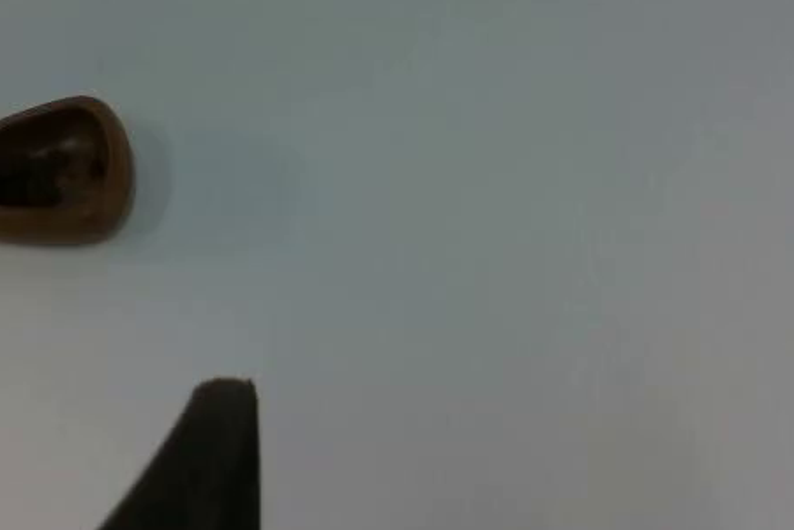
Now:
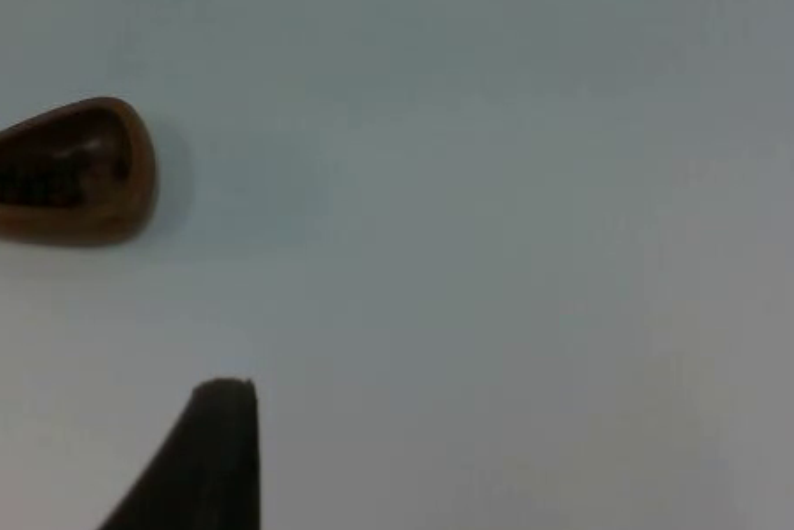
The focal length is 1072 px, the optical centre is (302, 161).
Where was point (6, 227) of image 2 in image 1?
out of view
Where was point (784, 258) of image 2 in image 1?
[763, 258]
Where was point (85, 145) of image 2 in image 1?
[61, 144]
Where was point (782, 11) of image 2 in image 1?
[761, 12]
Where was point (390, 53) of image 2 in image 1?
[371, 53]
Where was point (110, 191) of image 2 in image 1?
[87, 191]
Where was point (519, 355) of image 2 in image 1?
[499, 356]
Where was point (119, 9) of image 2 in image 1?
[97, 8]
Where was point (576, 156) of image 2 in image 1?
[556, 156]
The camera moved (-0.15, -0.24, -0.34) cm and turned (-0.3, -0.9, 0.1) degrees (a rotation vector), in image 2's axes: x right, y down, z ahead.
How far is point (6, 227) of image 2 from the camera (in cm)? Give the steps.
Same point in image 1: out of view, so can't triangulate
Estimated depth: about 47.2 cm
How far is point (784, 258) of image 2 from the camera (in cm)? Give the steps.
Same point in image 1: (763, 258)
Lens distortion: small
Without the rotation = (763, 258) rotated by (0.3, 0.9, -0.1) degrees = (783, 252)
Shift in y = 252 - 258 = -6 px, too small to triangulate
Estimated depth: about 45.6 cm
